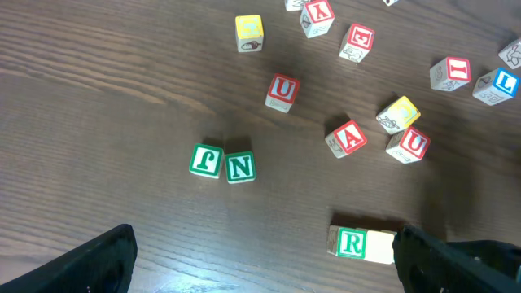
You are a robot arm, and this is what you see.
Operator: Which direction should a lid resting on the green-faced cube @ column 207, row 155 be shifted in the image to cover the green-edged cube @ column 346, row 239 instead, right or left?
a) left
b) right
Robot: b)
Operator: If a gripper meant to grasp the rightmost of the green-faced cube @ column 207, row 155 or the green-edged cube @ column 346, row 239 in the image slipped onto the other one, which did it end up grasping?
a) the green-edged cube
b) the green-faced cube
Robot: b)
